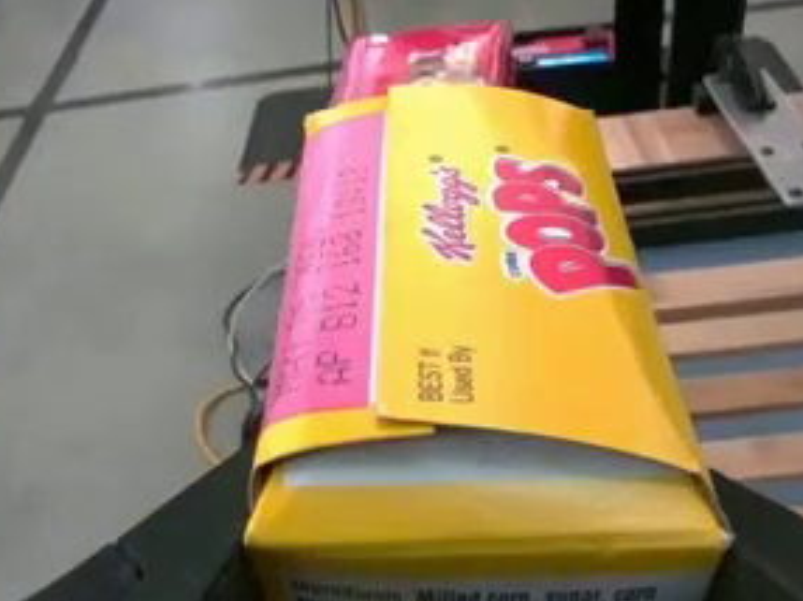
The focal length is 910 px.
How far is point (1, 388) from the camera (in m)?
1.918
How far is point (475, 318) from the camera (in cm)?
8.3
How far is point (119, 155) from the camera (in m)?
2.646
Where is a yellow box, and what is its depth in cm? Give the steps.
Location: (487, 535)
Endpoints: (259, 446), (694, 446)
Span in pixels = 694 - 259 = 435 px
Physical span ≈ 3.7 cm
Depth = focal length × physical span / span in pixels = 910 × 3.7 / 435 = 7.7 cm
